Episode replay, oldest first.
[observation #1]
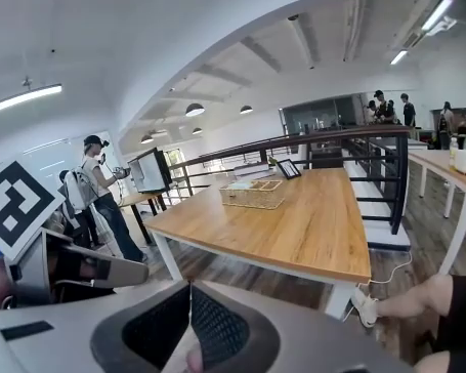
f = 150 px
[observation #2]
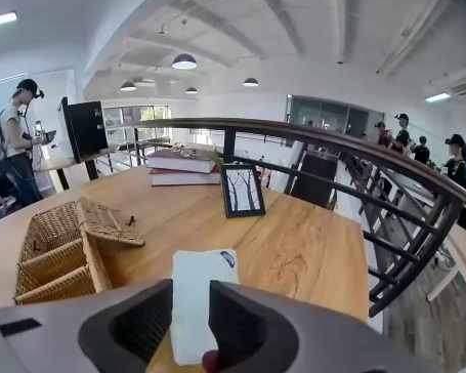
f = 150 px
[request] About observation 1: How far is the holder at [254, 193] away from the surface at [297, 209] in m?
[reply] 0.192 m.
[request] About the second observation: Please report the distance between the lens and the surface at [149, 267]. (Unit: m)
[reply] 0.230 m.
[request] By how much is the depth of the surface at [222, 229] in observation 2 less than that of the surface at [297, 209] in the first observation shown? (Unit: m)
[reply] 0.259 m.
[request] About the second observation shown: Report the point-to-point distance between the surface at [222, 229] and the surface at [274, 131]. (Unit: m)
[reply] 0.613 m.
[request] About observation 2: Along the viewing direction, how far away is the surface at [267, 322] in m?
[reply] 0.051 m.
